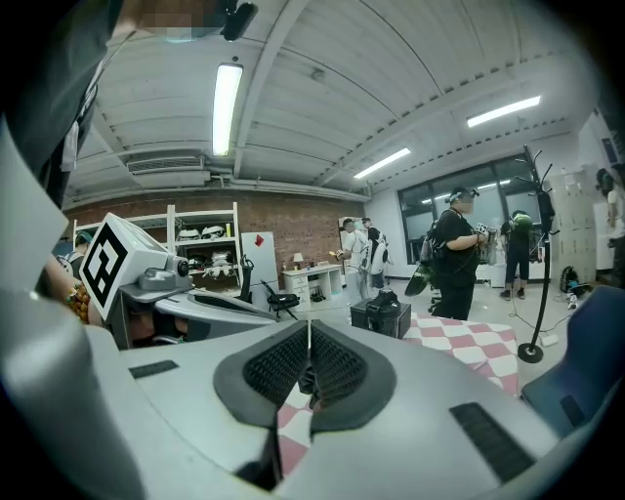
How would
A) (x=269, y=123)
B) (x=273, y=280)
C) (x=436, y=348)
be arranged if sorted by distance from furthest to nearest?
(x=273, y=280) → (x=269, y=123) → (x=436, y=348)

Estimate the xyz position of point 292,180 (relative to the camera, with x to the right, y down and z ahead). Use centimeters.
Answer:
(-54.8, -182.5, 363.9)

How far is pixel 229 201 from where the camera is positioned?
2.793 meters

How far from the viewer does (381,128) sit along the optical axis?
190.3 cm

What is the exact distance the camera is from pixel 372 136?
2.115 m

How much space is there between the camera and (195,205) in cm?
242.8

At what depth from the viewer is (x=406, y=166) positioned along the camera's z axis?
3.145 meters

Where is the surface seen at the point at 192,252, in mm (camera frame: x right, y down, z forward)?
(-2285, 50, 2350)

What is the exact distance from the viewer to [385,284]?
379.2cm

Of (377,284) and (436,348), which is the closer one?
(436,348)

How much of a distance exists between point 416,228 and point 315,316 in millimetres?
3653

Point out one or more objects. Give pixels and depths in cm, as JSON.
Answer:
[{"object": "umbrella", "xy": [308, 380], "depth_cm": 27.9}]

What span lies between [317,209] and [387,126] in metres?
2.525

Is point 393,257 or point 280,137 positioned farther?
point 393,257

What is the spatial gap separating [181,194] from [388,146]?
4.224m

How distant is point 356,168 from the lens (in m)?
3.269

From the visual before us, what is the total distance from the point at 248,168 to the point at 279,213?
1.219 metres

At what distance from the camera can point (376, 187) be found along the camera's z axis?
14.284 ft
